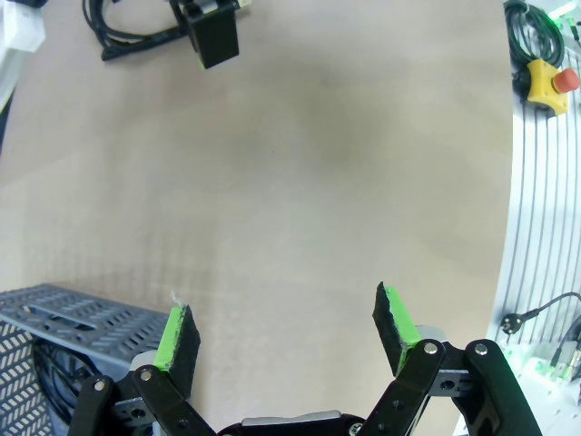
I'm trying to figure out if the spot at column 457, row 87 or the yellow emergency stop button at column 545, row 81 is closer to the camera. Which? Tell me briefly. the spot at column 457, row 87
I'm trying to figure out if the spot at column 213, row 67 or the spot at column 119, row 417 is closer to the camera. Which? Tell me briefly. the spot at column 119, row 417
I'm trying to figure out if the spot at column 211, row 49 or the spot at column 275, row 34 is closer to the camera. Which? Tell me briefly. the spot at column 211, row 49
What depth would a depth sensor at the camera report for the spot at column 275, row 82? Tell me briefly. Looks like 11 in.
How far into the scene is the spot at column 164, row 165, counting from the camera? Tell me briefly. It's 12 in away.
The yellow emergency stop button at column 545, row 81 and the spot at column 119, row 417: distance? Tell me briefly. Estimated: 25 in.
How far are the spot at column 275, row 34 and the spot at column 213, row 67 from each other? Tell me briefly. It comes to 3 in.
Estimate the distance that separates the spot at column 275, row 82 and the spot at column 164, row 165. Tell me briefly. They're about 5 in apart.
